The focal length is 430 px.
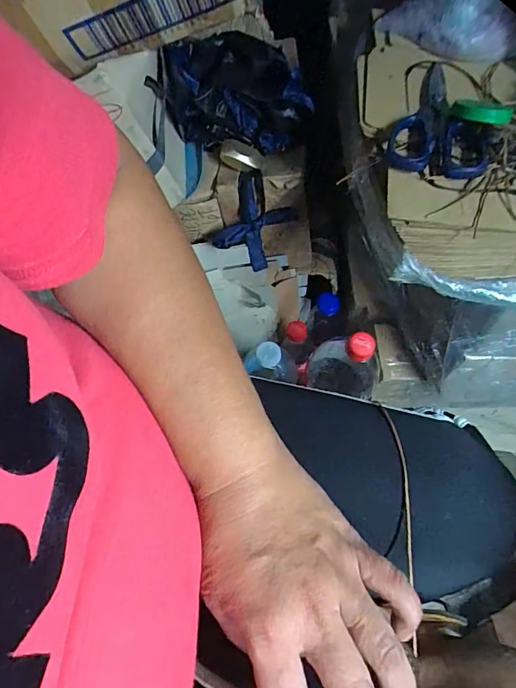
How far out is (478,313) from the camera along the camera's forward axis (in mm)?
408

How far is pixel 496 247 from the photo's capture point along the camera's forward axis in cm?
35.8

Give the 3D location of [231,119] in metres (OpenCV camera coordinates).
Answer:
(-0.032, -0.275, 0.526)

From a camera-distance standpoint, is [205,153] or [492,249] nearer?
[492,249]

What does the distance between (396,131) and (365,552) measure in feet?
1.17

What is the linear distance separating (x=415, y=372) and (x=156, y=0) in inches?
19.21

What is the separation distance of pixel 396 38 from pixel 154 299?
1.448ft

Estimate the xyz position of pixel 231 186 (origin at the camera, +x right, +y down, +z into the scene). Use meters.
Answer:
(-0.031, -0.187, 0.508)

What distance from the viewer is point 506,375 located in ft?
1.60

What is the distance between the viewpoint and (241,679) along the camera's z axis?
22.8cm

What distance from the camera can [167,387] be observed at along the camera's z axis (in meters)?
0.23

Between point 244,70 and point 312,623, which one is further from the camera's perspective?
point 244,70

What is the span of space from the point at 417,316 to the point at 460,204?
237 mm

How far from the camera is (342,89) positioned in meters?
0.47

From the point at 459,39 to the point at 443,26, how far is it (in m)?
0.03

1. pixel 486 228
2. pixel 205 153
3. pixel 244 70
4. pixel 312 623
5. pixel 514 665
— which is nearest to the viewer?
pixel 312 623

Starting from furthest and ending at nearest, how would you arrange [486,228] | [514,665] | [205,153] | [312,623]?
[205,153] → [486,228] → [514,665] → [312,623]

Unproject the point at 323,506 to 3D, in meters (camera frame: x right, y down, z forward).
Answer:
(0.037, 0.090, 0.239)

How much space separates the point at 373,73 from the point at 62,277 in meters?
0.40

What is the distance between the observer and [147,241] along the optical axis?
250mm

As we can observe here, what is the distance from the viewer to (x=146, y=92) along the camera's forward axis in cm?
43.7

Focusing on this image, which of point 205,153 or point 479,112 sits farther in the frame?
point 205,153

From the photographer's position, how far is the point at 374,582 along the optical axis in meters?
0.22
